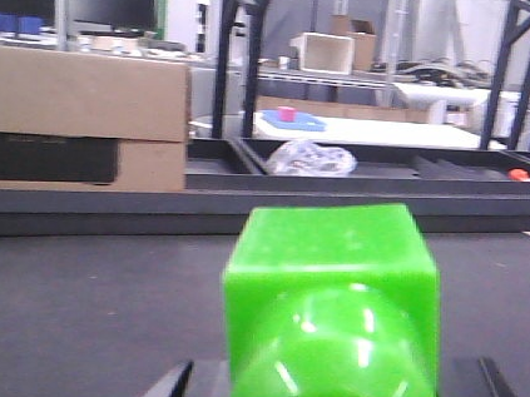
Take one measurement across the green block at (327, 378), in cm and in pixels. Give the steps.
True span ≈ 3.1 cm
Endpoints: (233, 379), (436, 377)
Span in the image = √((436 - 233)² + (379 - 377)²) = 203 px
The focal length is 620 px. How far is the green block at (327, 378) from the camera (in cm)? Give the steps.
Distance = focal length · true span / span in the image = 620 · 3.1 / 203 = 9.5 cm
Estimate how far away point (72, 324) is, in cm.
73.6
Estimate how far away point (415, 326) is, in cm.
10.1
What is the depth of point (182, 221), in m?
1.01
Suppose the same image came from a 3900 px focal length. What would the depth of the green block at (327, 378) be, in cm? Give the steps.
Distance = focal length · true span / span in the image = 3900 · 3.1 / 203 = 59.6 cm
